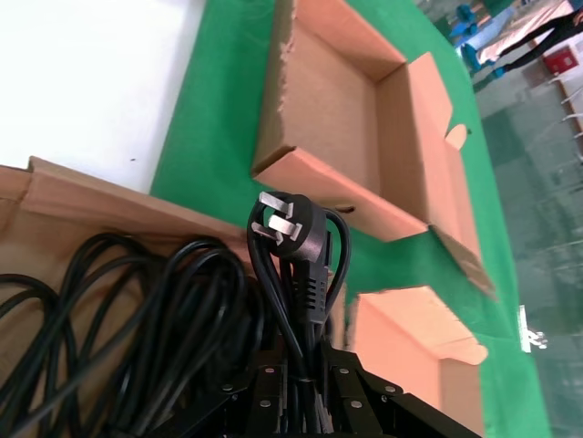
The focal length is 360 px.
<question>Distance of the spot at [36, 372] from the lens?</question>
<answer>15.9 centimetres.</answer>
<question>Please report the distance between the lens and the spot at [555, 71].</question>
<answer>546.0 centimetres.</answer>
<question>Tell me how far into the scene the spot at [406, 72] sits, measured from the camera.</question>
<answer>44.6 centimetres.</answer>
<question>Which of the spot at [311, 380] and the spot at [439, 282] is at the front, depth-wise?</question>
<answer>The spot at [311, 380].</answer>
